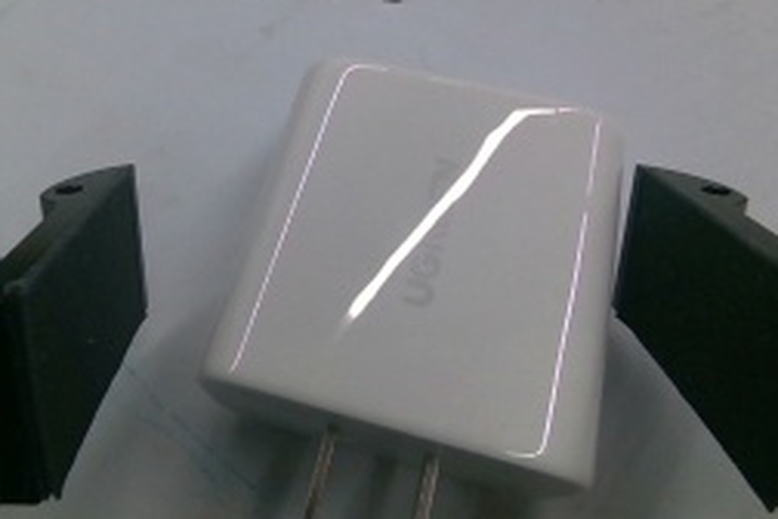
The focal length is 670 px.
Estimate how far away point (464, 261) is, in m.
0.081
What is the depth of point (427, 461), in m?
0.073
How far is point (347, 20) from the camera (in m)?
0.133
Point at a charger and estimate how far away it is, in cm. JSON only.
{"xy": [415, 325], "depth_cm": 7.7}
